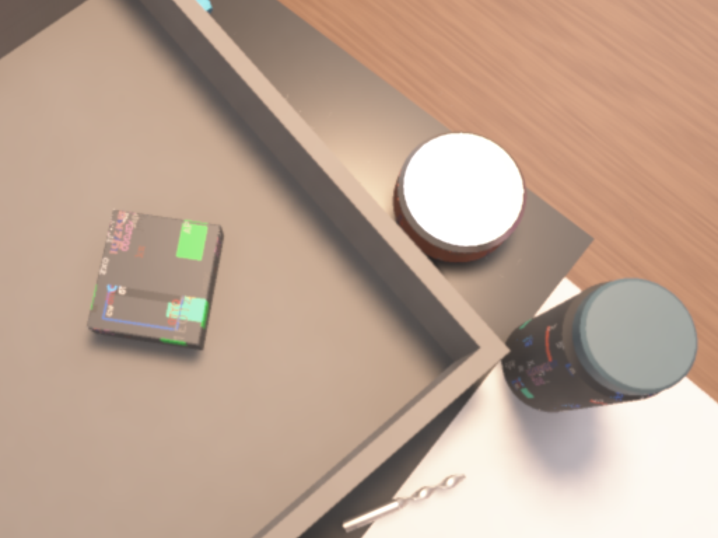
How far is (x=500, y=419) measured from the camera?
505 mm

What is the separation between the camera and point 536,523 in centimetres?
49.3

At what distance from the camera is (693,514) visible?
503 millimetres

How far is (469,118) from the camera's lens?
121.4 cm

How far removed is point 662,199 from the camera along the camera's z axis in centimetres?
120.9

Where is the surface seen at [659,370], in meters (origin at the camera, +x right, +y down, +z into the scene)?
(0.141, 0.047, 0.374)

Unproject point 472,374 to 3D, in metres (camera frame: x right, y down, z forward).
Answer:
(0.062, 0.059, 0.433)

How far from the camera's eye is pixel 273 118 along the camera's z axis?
1.531 ft

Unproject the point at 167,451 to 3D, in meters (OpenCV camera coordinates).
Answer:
(-0.122, 0.116, 0.477)

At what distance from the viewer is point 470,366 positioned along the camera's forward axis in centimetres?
43.4

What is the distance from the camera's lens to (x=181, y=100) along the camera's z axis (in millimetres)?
533

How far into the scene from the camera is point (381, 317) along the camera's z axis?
0.509 m
